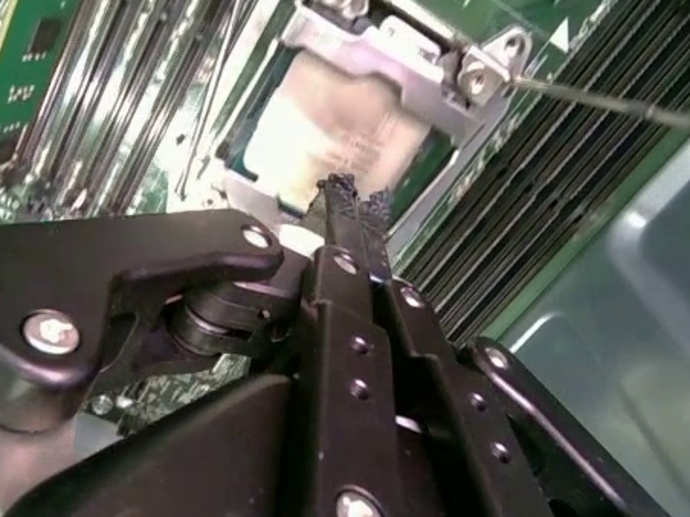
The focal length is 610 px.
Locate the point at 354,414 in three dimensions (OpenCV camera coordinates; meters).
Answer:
(0.001, 0.020, 0.078)

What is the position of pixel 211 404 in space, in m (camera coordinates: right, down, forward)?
(-0.017, 0.019, 0.077)

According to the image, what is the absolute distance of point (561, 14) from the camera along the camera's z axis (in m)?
0.167

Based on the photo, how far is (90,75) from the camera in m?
0.160

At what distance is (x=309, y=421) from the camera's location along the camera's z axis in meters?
0.073

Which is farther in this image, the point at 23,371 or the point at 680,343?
the point at 680,343

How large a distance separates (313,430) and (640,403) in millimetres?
124

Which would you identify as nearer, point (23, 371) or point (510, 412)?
point (23, 371)

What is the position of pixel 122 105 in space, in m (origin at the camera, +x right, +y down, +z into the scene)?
(-0.062, -0.043, 0.165)

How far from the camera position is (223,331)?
10.8cm

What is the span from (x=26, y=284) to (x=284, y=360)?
0.044 metres

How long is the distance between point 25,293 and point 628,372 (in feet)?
0.514

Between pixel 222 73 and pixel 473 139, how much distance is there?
0.075 m

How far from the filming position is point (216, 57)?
16.2 cm

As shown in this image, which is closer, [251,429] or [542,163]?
[251,429]

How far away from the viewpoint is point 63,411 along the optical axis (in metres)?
0.067

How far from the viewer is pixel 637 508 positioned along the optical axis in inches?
3.74

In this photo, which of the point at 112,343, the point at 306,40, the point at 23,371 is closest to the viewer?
the point at 23,371

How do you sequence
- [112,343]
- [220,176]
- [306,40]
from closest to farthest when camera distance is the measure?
[112,343] < [306,40] < [220,176]

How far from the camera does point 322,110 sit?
16.6 centimetres

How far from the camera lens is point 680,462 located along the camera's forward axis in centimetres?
14.8

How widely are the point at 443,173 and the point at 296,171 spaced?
0.146ft

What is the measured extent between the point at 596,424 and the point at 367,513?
130 mm
